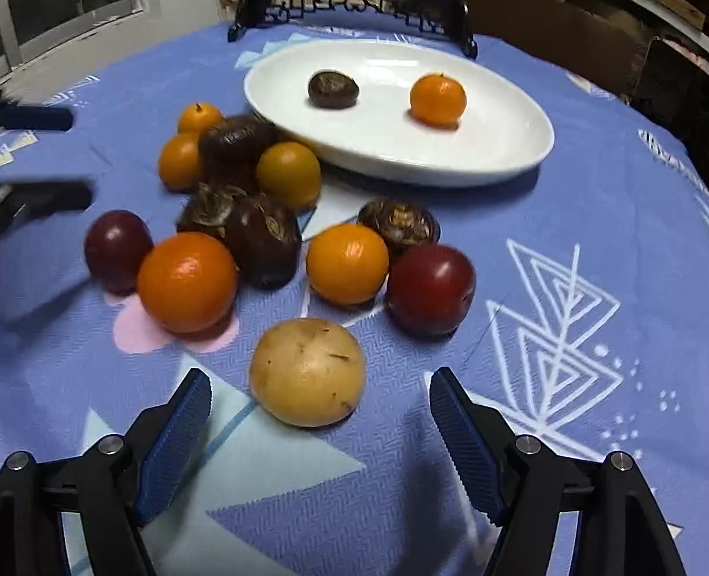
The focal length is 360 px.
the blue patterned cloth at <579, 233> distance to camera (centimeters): 21.3
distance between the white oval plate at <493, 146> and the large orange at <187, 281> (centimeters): 24.3
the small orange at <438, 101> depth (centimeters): 24.0
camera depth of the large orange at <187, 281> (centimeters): 12.6
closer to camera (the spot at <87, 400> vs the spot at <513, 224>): spot at <87, 400>
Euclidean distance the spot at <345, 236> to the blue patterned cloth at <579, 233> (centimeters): 17.6
